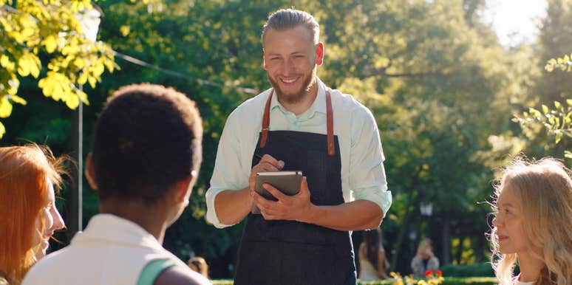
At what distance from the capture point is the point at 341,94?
14.4 ft

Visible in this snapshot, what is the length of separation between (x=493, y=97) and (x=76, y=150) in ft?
57.8

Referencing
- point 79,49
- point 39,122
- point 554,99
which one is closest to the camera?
point 79,49

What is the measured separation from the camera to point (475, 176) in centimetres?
2978

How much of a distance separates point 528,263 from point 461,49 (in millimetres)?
22327

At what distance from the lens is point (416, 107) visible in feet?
89.7

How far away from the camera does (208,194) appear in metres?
4.36

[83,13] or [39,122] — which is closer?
[83,13]

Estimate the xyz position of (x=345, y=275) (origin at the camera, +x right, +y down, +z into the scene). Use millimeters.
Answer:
(276, 619, 4121)

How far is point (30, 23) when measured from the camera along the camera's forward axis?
7039 millimetres

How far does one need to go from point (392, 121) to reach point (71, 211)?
1619cm

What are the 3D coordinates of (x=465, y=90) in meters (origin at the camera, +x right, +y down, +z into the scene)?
(5.40, -1.57, 26.78)

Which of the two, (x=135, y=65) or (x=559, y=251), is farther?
(x=135, y=65)

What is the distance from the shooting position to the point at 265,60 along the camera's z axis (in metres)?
4.37

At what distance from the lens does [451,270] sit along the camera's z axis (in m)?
24.6

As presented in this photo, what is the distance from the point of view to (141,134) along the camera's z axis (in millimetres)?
2143

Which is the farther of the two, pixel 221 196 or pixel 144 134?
pixel 221 196

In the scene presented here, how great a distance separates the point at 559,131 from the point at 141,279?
13.7ft

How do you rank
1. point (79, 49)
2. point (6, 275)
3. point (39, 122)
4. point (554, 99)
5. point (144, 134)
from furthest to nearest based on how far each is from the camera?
point (554, 99) → point (39, 122) → point (79, 49) → point (6, 275) → point (144, 134)

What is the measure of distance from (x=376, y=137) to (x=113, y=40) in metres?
21.1

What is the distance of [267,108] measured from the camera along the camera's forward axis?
4.32 metres

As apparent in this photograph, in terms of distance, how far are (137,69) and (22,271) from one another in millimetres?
20875

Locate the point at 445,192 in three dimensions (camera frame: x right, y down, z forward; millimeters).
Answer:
(5405, 1693, 30141)
